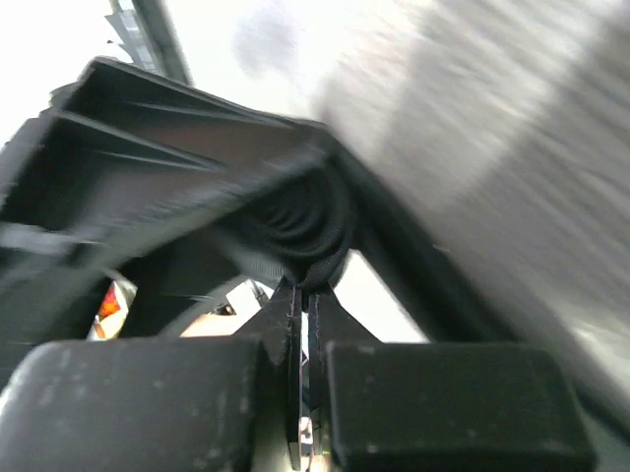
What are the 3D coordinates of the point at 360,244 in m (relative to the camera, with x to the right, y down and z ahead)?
(0.016, 0.003, 0.142)

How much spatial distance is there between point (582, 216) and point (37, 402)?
0.075 m

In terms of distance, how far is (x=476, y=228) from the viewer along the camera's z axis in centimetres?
8.8

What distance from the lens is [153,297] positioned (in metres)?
0.162

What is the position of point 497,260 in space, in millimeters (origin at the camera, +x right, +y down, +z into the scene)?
(41, 6, 88)

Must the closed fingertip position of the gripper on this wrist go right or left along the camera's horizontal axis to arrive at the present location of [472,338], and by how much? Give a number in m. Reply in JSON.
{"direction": "right", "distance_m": 0.048}

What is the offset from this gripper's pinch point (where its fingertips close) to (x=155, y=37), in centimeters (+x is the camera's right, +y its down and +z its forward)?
(-11.1, -15.8, 12.0)

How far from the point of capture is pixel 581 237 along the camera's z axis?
2.54 inches

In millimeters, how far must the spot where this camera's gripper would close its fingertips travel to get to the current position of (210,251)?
48

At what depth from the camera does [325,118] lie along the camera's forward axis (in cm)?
12.7

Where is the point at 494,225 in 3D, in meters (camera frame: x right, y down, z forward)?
(0.038, -0.002, 0.082)

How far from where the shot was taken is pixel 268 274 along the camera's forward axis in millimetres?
150

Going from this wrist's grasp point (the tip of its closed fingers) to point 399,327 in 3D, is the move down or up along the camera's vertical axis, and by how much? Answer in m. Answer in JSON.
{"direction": "down", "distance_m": 0.024}

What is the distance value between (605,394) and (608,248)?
4.0 centimetres

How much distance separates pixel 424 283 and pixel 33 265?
0.354 feet

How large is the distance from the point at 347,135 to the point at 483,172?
2.03 inches

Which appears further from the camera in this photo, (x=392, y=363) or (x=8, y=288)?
(x=8, y=288)

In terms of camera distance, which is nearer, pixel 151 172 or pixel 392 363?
pixel 392 363

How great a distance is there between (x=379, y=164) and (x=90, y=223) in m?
0.081

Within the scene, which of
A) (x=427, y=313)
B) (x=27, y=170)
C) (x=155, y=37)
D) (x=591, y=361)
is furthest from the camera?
(x=155, y=37)

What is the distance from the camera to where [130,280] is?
164mm

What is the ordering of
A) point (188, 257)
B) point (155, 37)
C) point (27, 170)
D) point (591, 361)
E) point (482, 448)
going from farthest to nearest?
point (155, 37), point (188, 257), point (27, 170), point (591, 361), point (482, 448)

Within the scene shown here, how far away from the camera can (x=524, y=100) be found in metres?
0.060

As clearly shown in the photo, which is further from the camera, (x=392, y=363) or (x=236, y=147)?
(x=236, y=147)

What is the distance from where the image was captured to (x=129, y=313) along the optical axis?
0.526 ft

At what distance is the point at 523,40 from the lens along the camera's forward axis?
0.180 ft

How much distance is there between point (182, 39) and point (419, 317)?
0.223 meters
